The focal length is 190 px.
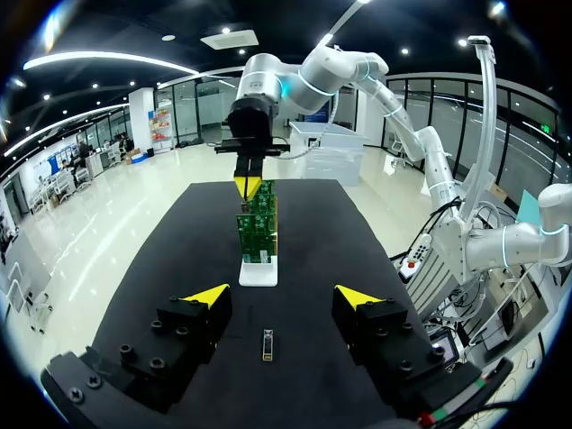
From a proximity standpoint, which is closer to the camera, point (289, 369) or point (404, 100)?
point (289, 369)

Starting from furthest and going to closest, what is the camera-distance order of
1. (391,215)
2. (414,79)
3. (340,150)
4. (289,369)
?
(414,79), (340,150), (391,215), (289,369)

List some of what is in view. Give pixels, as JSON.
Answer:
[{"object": "dark ceiling", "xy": [295, 16]}, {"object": "curved strip light", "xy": [113, 55]}]

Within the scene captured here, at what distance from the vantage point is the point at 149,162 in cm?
411.7

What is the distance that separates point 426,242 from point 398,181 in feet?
9.856

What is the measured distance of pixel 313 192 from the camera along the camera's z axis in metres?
0.743

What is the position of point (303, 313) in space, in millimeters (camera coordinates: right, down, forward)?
(31, 180, 313)

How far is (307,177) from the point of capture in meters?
2.455

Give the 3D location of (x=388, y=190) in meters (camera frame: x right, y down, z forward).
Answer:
(1.605, -0.380, 2.648)

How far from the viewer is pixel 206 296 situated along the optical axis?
90 millimetres

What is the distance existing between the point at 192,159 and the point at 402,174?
4.680 metres

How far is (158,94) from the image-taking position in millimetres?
4220

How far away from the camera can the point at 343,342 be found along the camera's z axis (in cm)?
25.7

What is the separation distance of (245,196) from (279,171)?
2.836 meters

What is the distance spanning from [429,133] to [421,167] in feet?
14.948

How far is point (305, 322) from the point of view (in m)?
0.297

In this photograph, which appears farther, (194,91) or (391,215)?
(194,91)

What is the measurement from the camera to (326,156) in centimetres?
234.0
